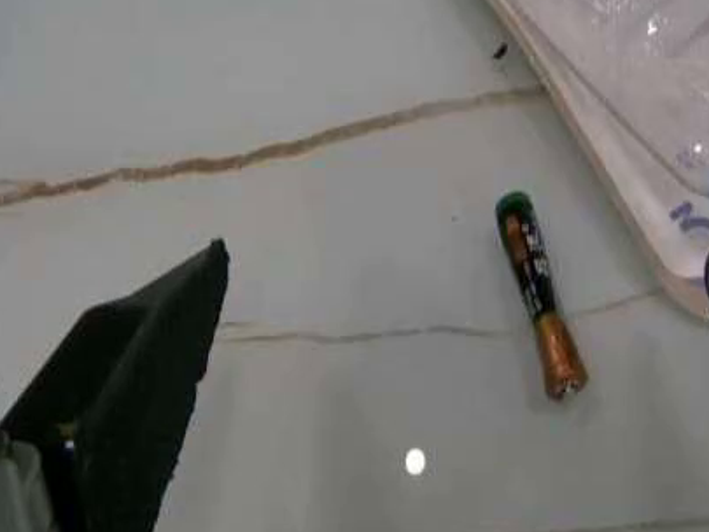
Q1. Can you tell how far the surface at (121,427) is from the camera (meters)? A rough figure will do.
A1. 0.08

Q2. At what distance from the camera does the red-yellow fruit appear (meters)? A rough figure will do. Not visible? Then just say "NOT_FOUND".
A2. NOT_FOUND

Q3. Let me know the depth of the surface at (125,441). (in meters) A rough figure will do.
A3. 0.08

